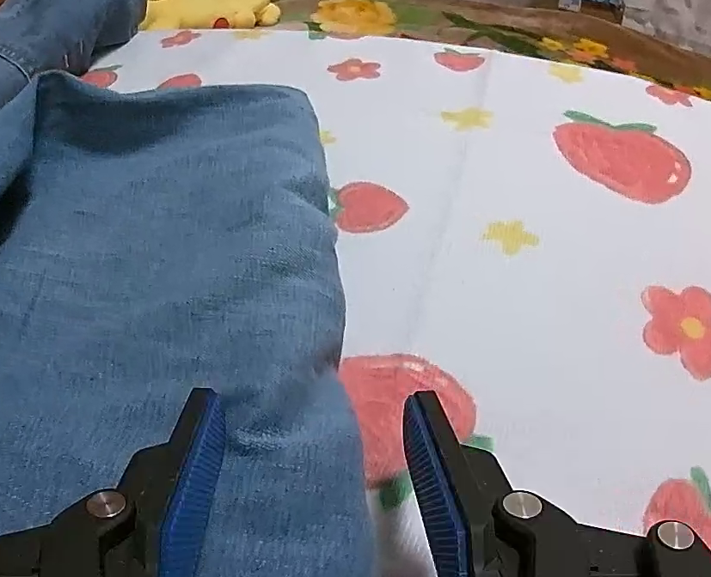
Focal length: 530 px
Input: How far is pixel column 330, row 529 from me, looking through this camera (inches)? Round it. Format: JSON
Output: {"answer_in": 4}
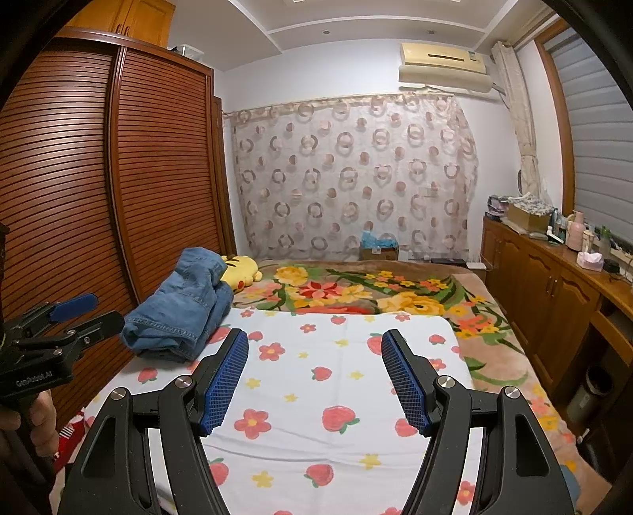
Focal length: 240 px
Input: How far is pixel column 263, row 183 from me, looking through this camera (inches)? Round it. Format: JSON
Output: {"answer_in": 87}
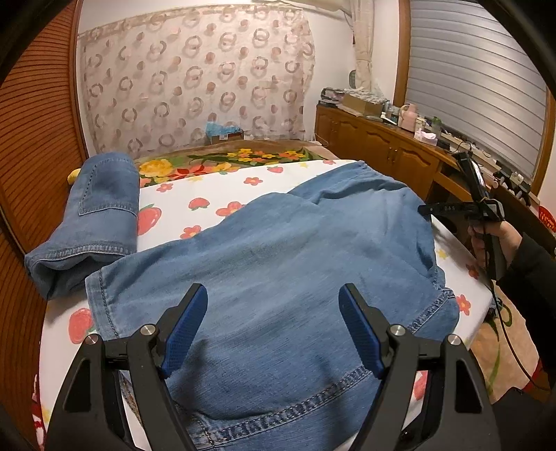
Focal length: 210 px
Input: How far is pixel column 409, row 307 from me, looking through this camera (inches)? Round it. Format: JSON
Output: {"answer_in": 7}
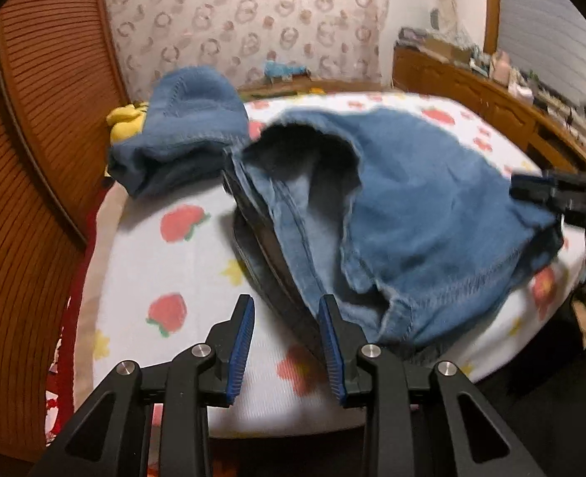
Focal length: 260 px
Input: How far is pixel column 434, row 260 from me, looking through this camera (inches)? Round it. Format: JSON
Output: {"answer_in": 5}
